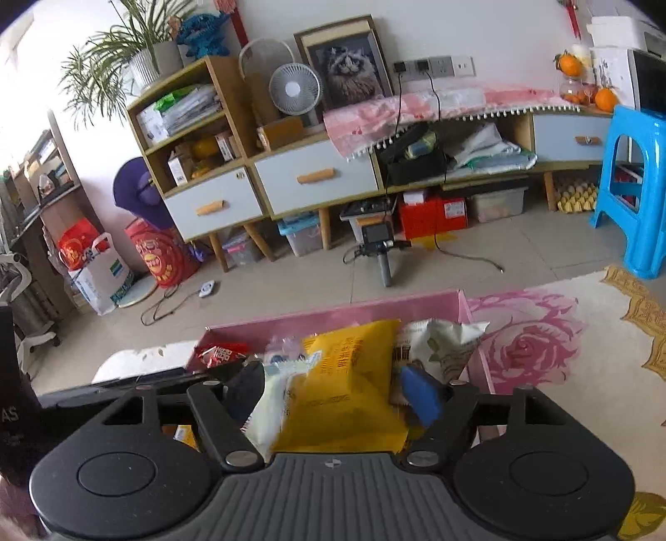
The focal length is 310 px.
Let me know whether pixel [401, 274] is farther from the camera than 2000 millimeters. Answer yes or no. No.
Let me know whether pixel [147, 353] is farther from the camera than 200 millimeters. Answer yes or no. Yes.
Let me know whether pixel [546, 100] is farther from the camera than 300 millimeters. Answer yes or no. Yes.
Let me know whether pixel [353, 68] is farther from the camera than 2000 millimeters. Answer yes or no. No.
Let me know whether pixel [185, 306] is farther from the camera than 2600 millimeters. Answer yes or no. No.
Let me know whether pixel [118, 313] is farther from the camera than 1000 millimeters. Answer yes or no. Yes.
